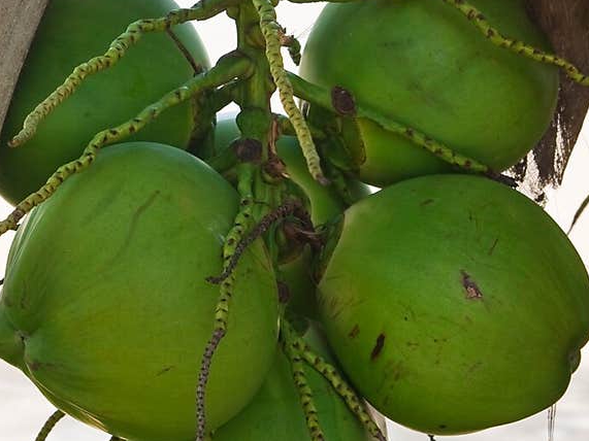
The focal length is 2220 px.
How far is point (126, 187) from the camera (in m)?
1.479
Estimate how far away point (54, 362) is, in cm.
147.9
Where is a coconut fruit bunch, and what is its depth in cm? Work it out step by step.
Position in the image: (347, 295)
Endpoints: (32, 381), (553, 110)
Apparent span = sqrt((553 - 32)^2 + (381 - 110)^2) = 587 px
Real span ≈ 41.2 cm
Depth = focal length * real span / apparent span = 2220 * 41.2 / 587 = 155.8 cm
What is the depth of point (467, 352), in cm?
153.2
